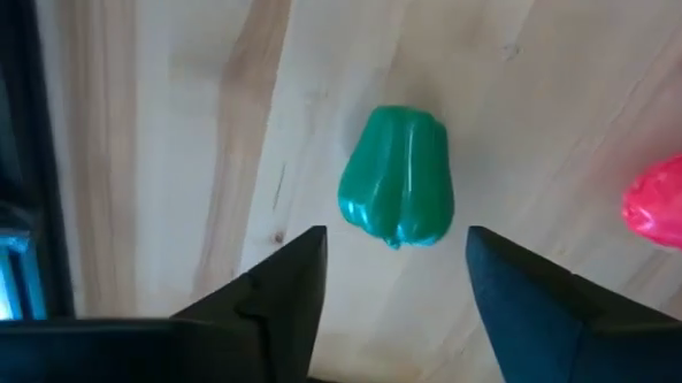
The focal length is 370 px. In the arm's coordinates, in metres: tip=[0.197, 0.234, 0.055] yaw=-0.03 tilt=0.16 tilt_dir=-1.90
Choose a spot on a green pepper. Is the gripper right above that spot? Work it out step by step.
Green pepper: pixel (396, 177)
Where the gripper would land: (403, 191)
Error right in the picture ≈ -0.003 m
Error up in the picture ≈ 0.005 m
Picture right, in the arm's axes = (cos(yaw), sin(yaw)) = (cos(-0.03), sin(-0.03)) = (1.000, -0.030)
Picture up, in the arm's axes = (-sin(yaw), cos(yaw)) = (0.030, 1.000)
Move = error right × picture right + error up × picture up = -0.003 × (1.000, -0.030) + 0.005 × (0.030, 1.000) = (-0.003, 0.005) m
Target = tip + move = (0.197, 0.234) + (-0.003, 0.005) = (0.194, 0.239) m
Length of the move = √((-0.003)² + 0.005²) = 0.006 m
Lined up (within 0.02 m)? 0.006 < 0.02, so yes
